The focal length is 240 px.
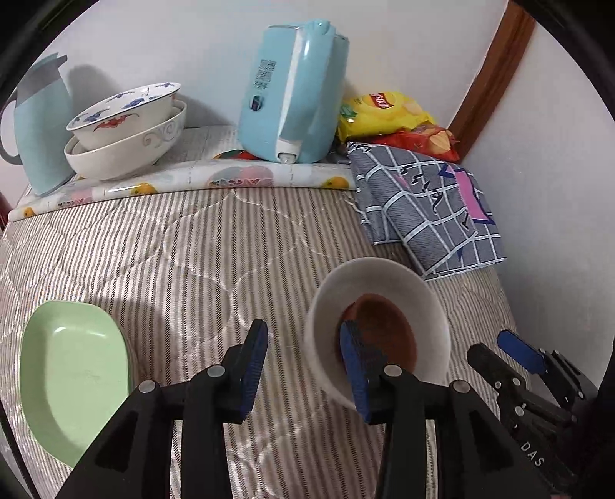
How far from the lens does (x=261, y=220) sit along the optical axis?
0.258 m

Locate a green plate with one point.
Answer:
(73, 376)

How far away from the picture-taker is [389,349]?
6.67 inches

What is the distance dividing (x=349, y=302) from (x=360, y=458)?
0.463 ft

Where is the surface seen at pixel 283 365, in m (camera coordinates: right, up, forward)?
(-0.017, -0.082, 0.184)

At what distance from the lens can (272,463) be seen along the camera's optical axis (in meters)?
0.136

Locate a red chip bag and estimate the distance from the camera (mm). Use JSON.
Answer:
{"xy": [423, 140], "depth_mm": 309}

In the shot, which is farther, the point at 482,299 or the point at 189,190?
the point at 482,299

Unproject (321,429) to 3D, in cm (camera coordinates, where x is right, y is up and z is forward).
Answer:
(1.4, -13.3, 15.9)

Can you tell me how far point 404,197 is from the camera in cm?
23.6

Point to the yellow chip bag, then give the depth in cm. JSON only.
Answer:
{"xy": [384, 111], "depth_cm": 31.4}

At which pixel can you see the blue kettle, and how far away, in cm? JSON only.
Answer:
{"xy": [292, 92], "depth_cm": 18.1}

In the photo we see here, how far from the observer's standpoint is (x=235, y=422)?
65 mm

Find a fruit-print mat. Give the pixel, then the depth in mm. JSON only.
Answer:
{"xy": [192, 179], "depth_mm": 243}

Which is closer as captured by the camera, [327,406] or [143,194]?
[327,406]

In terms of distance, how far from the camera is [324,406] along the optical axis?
171 mm

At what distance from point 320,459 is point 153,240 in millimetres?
262

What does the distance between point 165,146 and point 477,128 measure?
0.646 m

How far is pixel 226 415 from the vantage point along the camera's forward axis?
0.064m

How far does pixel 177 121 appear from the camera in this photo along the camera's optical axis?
0.750 ft

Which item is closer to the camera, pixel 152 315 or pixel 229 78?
pixel 152 315

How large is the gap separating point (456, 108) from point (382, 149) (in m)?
0.379

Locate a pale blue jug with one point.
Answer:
[39,127]
